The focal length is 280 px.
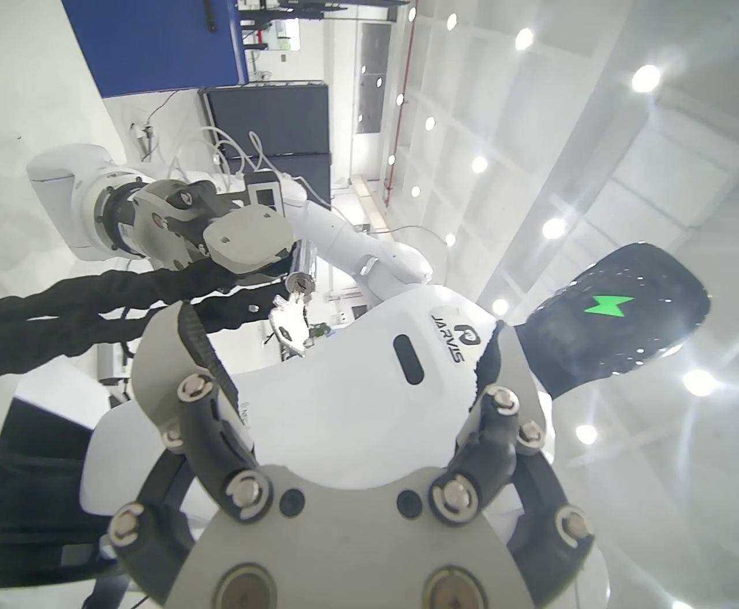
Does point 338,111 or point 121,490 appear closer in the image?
point 121,490

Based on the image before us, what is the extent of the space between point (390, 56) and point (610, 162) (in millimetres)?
4849

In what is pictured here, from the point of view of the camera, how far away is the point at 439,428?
0.30m

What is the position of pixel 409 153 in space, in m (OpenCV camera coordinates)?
(1.327, -3.669, 6.432)

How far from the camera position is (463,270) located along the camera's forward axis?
5989mm

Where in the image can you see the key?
[291, 322]

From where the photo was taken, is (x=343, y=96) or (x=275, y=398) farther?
(x=343, y=96)

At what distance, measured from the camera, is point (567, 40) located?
3.23 m

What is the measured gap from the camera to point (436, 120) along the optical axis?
5644 mm

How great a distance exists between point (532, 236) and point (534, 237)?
0.04 metres

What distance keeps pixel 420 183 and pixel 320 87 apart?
376.3cm

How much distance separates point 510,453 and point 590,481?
535.7cm

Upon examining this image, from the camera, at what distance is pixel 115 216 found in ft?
0.70

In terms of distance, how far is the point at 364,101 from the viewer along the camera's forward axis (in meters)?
6.08

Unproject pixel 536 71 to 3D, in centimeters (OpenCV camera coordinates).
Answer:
(267.0, -346.9, 374.4)

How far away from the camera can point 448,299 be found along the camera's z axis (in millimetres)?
402

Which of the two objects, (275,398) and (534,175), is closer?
(275,398)

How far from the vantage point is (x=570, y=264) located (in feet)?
13.63

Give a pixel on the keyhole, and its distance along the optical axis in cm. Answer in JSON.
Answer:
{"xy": [300, 285], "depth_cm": 18.0}
